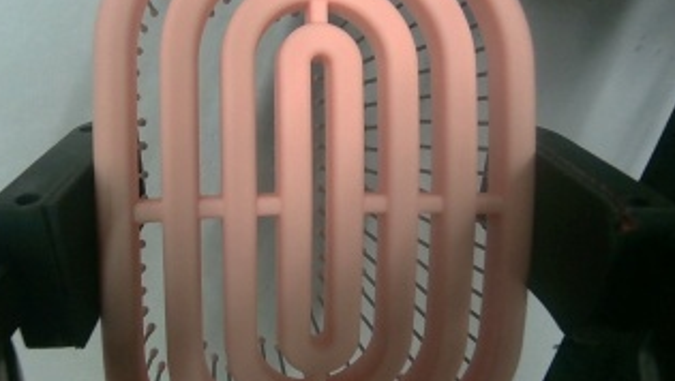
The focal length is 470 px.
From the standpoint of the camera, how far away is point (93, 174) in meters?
0.081

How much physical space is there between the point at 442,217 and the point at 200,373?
53 millimetres

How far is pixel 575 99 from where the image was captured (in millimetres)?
155

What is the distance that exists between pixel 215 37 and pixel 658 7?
13.9cm

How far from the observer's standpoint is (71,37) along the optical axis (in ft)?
0.412

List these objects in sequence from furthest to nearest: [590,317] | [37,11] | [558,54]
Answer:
[558,54]
[37,11]
[590,317]

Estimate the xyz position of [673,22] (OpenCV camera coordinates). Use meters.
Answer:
(0.106, -0.054, 0.156)

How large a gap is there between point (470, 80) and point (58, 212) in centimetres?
7.4

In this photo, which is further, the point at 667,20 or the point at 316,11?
the point at 667,20

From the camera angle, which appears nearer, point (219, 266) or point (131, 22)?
point (131, 22)

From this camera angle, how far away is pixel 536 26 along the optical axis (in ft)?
0.489

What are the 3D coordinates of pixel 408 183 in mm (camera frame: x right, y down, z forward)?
(12, -1, 86)

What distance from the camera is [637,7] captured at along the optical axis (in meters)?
0.153

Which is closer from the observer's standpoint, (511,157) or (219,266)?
(511,157)

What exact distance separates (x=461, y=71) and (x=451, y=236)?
3.0 cm

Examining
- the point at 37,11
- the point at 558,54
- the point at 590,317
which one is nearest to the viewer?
the point at 590,317

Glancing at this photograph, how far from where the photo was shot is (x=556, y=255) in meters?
0.089

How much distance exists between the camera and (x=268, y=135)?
5.47 inches

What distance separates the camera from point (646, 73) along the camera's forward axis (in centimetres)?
15.8

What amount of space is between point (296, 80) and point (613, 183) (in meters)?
0.057

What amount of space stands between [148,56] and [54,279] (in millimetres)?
74

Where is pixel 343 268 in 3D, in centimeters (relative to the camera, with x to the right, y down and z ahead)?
(0.1, 1.4, 8.5)

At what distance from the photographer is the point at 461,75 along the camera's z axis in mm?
87
